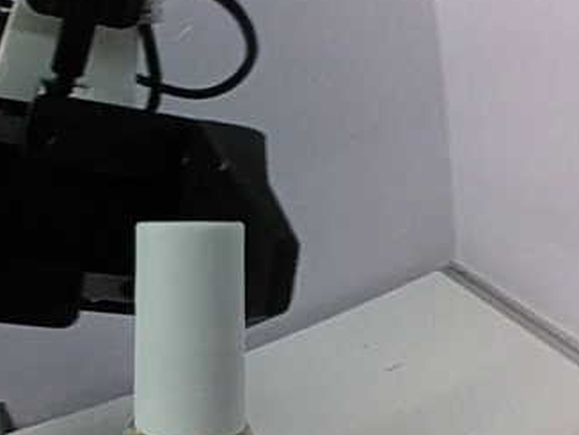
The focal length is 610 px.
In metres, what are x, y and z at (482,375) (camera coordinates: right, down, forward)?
(0.251, 0.202, 0.749)

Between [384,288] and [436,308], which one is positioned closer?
[436,308]

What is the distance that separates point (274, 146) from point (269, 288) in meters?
0.694

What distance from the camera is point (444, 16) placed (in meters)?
0.837

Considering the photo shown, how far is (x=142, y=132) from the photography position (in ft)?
0.575

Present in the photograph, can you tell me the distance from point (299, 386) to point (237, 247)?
74.2 cm

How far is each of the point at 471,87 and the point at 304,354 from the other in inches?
17.50

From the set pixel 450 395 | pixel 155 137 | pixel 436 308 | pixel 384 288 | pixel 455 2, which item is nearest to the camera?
pixel 155 137

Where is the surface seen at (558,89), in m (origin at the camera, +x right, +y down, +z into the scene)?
(0.332, -0.150, 0.691)

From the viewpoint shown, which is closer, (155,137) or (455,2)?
(155,137)

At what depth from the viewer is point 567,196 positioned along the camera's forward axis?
0.734 meters

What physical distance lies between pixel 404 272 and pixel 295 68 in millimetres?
386

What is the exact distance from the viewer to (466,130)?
0.890 metres

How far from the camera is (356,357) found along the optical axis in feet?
2.710

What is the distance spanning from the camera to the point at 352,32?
0.802m

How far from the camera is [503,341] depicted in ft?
2.621

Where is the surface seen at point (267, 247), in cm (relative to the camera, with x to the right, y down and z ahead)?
(-0.4, 0.6, 12.0)

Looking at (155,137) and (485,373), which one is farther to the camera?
(485,373)

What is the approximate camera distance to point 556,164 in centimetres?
73.5

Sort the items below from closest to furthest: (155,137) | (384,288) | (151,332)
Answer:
(151,332) < (155,137) < (384,288)

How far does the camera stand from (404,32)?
836 mm

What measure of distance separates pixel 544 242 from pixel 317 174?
0.332 meters

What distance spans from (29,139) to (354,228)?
0.762m
